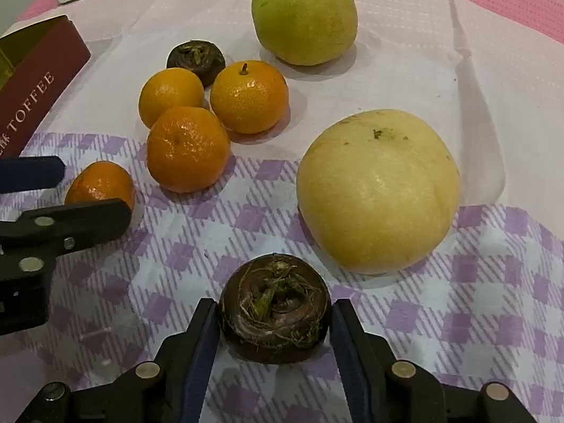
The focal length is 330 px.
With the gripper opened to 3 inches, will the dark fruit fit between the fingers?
yes
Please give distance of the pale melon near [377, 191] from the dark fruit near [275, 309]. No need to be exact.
2 inches
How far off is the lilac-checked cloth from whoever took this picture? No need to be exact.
4 inches
